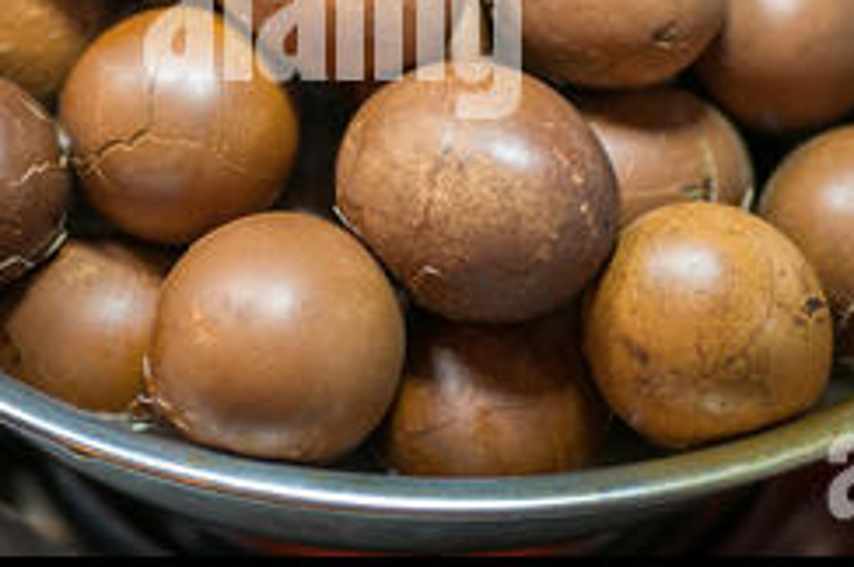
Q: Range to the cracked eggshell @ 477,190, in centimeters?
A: 37.4
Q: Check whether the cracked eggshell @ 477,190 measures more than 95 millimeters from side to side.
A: no
